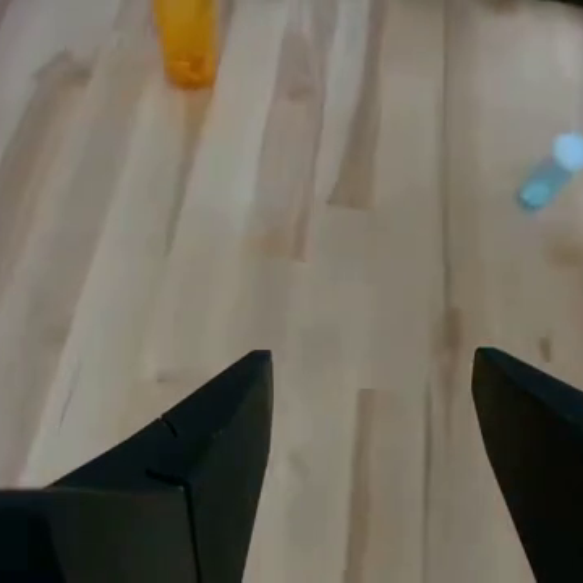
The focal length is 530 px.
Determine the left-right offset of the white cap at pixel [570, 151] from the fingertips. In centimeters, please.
14.8 right
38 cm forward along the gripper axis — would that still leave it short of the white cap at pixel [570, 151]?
No.
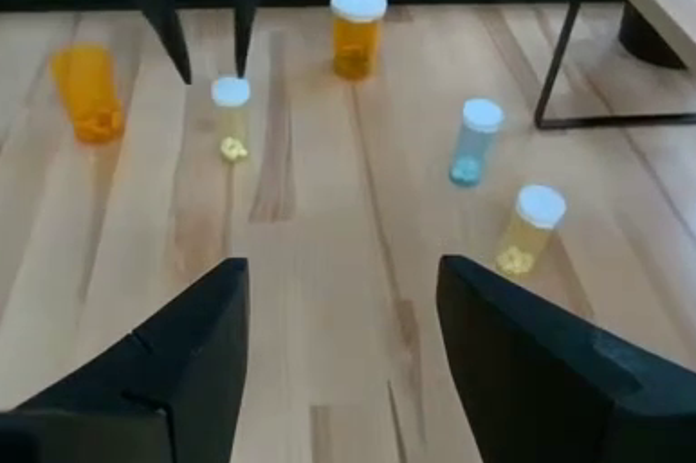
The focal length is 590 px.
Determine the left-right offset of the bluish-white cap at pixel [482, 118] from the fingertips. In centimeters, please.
10.8 right
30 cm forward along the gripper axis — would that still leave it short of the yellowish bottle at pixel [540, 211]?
No.
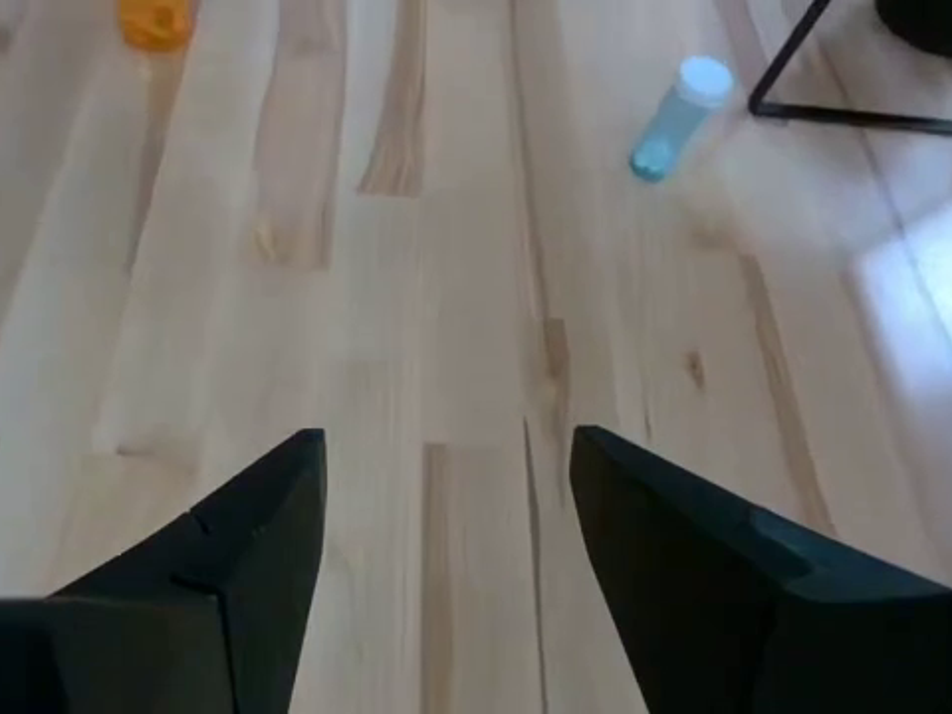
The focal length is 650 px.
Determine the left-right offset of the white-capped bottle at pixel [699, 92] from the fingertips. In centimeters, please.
12.6 right
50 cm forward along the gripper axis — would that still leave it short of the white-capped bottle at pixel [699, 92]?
No.
